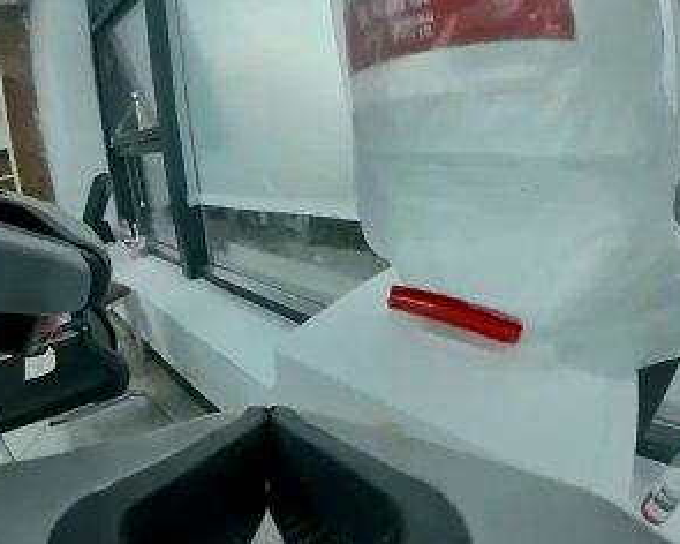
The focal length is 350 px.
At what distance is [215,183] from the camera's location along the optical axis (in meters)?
1.396

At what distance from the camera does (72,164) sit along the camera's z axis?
1727 mm

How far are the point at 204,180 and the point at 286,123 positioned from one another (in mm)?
598

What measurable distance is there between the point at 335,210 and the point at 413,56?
2.865ft

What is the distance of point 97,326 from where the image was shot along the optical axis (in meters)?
0.879

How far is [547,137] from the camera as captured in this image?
174 mm

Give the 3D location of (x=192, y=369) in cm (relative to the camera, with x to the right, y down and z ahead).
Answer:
(-56.6, 39.7, 126.6)

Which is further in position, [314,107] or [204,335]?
[204,335]

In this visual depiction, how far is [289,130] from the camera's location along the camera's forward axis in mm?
1051

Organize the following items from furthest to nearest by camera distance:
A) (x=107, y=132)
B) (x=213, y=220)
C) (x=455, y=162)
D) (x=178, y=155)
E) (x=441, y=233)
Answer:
(x=107, y=132) > (x=213, y=220) > (x=178, y=155) > (x=441, y=233) > (x=455, y=162)

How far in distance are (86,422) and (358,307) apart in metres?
1.409

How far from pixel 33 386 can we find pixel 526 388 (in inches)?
43.77

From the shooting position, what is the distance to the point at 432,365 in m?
0.277

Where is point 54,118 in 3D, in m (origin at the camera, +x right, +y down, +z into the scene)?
(-1.925, -1.047, 1.733)

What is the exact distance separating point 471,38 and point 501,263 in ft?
0.446

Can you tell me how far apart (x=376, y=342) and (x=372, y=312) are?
2.04 inches

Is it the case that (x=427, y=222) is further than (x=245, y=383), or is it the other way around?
(x=245, y=383)

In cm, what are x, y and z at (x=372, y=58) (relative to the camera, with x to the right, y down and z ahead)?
(2.7, -14.6, 21.9)

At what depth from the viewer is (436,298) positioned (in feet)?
0.879

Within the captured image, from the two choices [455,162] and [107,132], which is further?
[107,132]

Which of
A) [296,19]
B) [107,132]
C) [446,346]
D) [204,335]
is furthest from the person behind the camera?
[107,132]

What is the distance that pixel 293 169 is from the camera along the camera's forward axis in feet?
3.612

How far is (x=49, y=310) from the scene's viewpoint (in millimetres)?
100
